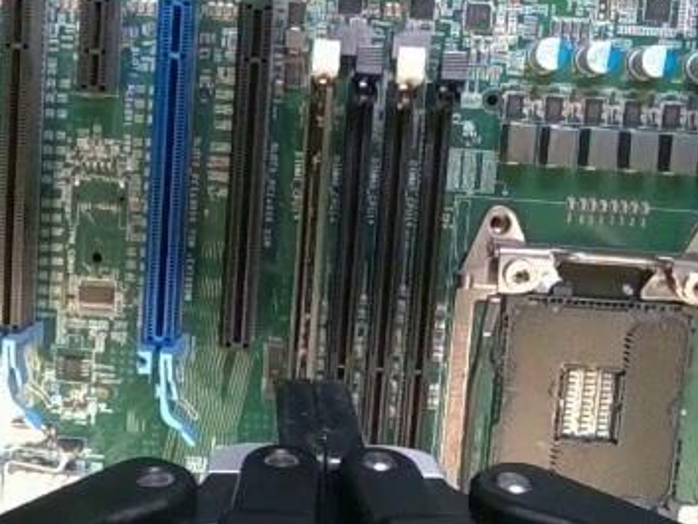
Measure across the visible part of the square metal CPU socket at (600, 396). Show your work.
True size ≈ 4.8 cm
Opposite edges: (500, 382), (678, 407)
Size in the image = sqrt((678 - 500)^2 + (407 - 382)^2) = 180 px
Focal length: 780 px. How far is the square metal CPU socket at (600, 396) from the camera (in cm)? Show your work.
Depth = focal length * true size / size in the image = 780 * 4.8 / 180 = 20.8 cm
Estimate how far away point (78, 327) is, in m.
0.214
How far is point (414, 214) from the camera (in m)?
0.205
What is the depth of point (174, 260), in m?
0.205
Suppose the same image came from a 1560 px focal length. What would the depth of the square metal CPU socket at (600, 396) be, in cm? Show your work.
Depth = focal length * true size / size in the image = 1560 * 4.8 / 180 = 41.6 cm
